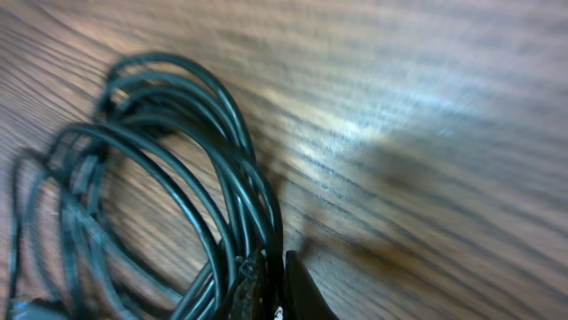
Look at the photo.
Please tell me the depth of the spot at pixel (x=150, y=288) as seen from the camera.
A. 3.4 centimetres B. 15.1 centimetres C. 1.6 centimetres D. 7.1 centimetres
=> B
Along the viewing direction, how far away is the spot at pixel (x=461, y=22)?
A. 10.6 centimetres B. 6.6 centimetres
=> A
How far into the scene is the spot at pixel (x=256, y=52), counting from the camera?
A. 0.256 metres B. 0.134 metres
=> B
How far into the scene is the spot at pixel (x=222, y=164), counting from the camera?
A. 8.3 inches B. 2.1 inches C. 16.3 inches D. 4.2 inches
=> D
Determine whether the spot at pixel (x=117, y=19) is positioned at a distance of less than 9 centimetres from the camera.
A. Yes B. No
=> B
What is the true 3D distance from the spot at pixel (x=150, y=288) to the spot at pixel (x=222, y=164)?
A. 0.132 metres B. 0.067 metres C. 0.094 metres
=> C
